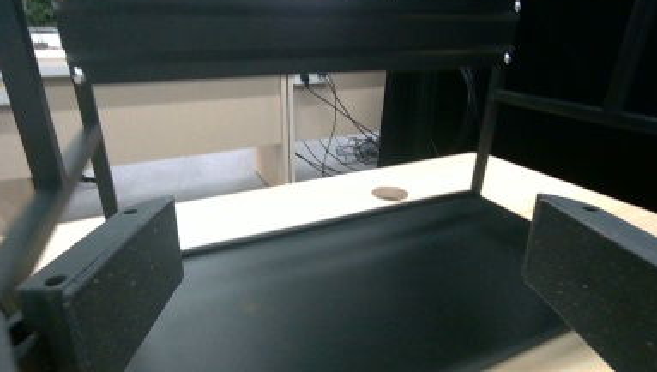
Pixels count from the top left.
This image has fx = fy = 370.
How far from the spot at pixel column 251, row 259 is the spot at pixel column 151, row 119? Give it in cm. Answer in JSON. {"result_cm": 127.8}
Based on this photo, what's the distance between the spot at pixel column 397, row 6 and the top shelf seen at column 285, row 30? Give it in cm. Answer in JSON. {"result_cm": 9.0}
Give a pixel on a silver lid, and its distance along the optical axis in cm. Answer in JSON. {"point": null, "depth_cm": null}
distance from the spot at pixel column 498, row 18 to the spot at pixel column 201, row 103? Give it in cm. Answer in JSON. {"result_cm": 129.4}
